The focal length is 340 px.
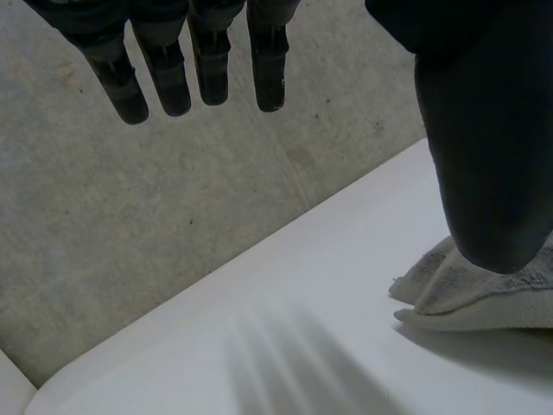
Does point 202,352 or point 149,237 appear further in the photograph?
point 149,237

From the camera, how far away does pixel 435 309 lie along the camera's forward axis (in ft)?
0.781

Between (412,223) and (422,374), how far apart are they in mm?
224

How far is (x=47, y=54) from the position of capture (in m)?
0.521

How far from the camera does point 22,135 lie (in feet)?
1.719

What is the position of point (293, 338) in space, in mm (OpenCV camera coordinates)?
(15, 119, 313)

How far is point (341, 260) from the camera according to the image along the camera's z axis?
1.335ft

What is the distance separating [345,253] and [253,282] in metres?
0.142

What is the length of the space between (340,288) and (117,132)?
44.6cm

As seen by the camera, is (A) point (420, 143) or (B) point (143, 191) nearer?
(B) point (143, 191)

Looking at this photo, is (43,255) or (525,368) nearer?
(525,368)

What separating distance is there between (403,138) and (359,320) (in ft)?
1.747

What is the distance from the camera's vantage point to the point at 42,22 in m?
0.516

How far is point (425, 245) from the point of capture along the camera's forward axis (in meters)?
0.351

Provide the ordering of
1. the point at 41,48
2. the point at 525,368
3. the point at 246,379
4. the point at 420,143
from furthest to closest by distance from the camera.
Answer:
the point at 420,143, the point at 41,48, the point at 246,379, the point at 525,368

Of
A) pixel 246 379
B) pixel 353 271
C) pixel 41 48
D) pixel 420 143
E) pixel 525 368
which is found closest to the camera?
pixel 525 368

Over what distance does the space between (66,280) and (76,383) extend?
170mm

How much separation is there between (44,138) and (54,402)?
1.275 feet

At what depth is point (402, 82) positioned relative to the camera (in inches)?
27.77

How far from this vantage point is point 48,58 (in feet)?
1.713

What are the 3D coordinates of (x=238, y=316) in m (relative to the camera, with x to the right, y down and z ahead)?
(-0.047, 0.128, 0.408)

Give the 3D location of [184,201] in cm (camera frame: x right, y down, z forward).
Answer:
(-16.6, -1.5, 60.6)

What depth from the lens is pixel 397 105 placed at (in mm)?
709
